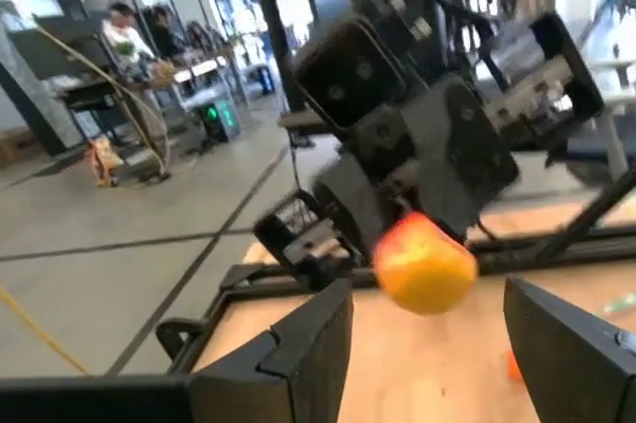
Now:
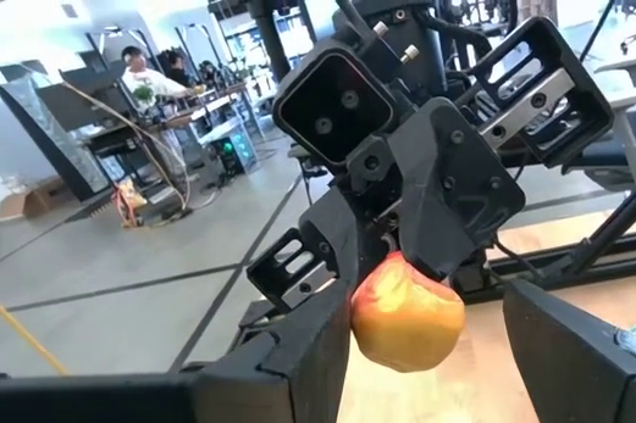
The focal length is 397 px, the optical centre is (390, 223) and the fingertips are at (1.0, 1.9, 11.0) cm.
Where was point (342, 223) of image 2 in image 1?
[355, 185]
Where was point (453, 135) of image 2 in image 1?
[463, 113]
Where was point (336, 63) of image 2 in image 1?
[355, 34]
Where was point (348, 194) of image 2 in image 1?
[359, 159]
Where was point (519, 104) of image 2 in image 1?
[521, 88]
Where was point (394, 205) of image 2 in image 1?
[398, 173]
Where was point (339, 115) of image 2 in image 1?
[353, 83]
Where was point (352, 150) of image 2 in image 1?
[360, 118]
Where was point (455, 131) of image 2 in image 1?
[466, 108]
